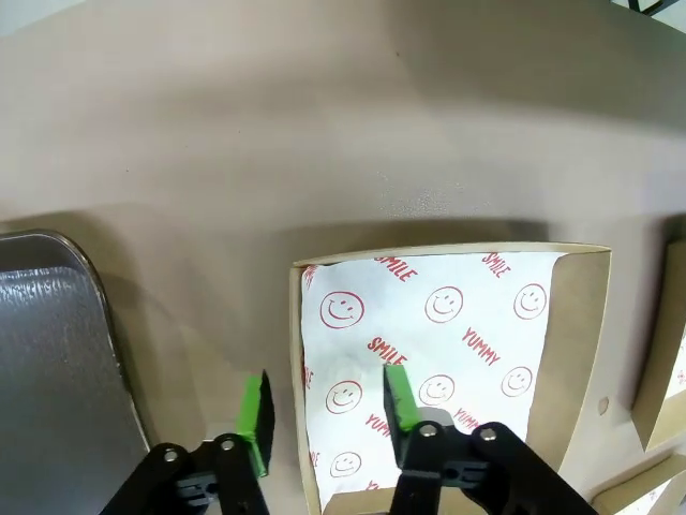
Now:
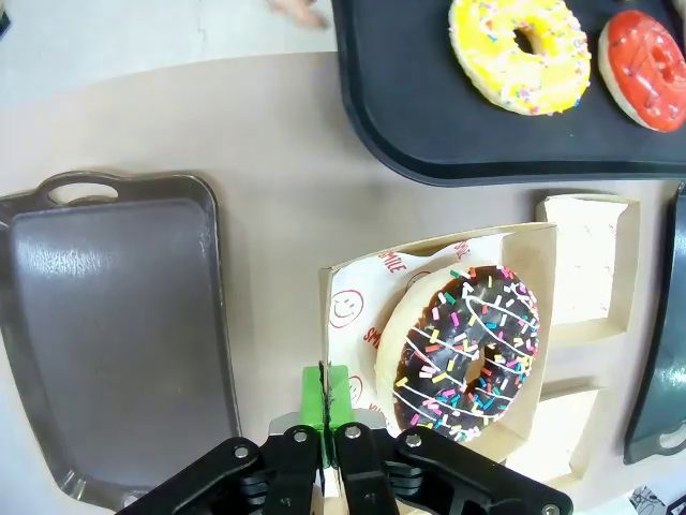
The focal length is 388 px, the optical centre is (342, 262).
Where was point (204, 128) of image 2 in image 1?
[81, 122]
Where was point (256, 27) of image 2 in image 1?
out of view
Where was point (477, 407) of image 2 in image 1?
out of view
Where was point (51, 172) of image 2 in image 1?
out of view
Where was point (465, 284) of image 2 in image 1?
moved
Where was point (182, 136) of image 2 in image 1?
[47, 144]
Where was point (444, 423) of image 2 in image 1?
out of view
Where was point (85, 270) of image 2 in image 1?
out of view
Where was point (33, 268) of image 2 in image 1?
out of view
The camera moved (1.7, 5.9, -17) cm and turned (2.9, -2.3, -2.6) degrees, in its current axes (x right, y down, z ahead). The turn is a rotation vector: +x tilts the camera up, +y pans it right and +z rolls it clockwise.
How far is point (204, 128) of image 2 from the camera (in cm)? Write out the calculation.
In image 1: (81, 122)
Lens distortion: too large to triangulate
Depth ≈ 30.8 cm
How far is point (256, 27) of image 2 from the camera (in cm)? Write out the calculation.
In image 1: out of view, so can't triangulate
Depth ≈ 29.5 cm
